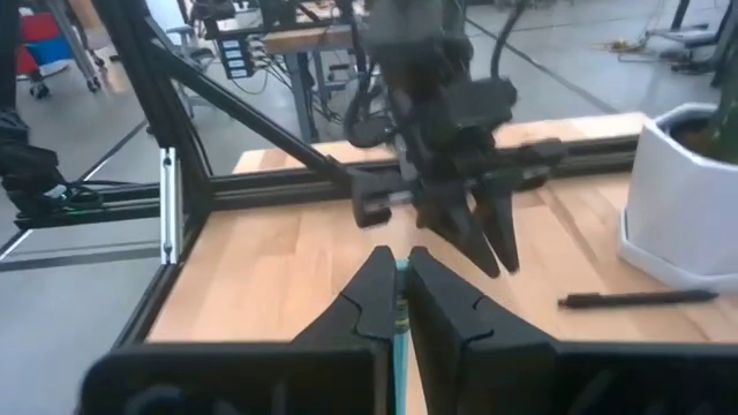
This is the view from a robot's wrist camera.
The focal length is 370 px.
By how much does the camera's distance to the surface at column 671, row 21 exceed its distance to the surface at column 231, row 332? 129.6 inches.
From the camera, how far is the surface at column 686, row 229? 13.0 inches.
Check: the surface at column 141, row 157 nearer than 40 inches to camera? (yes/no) No.
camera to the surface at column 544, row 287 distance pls 14.8 inches.
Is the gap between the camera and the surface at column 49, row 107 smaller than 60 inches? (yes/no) No.
